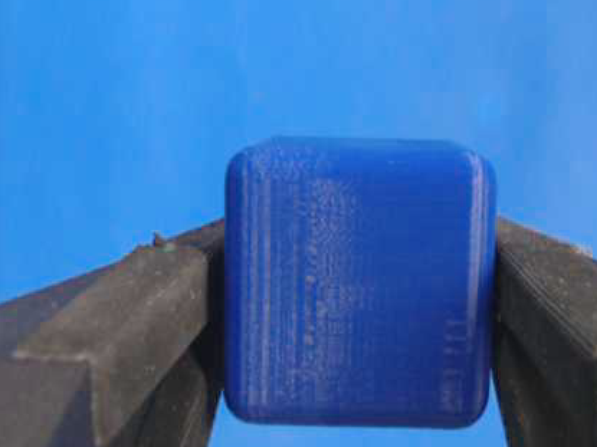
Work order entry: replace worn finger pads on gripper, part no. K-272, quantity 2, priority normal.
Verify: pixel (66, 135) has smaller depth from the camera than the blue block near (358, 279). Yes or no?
no
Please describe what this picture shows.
A dark blue block with rounded corners is held between two dark gripper fingers against a lighter blue background.
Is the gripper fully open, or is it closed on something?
Closed on an object
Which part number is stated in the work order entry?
K-272
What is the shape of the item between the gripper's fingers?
It is roughly a square block with rounded corners.
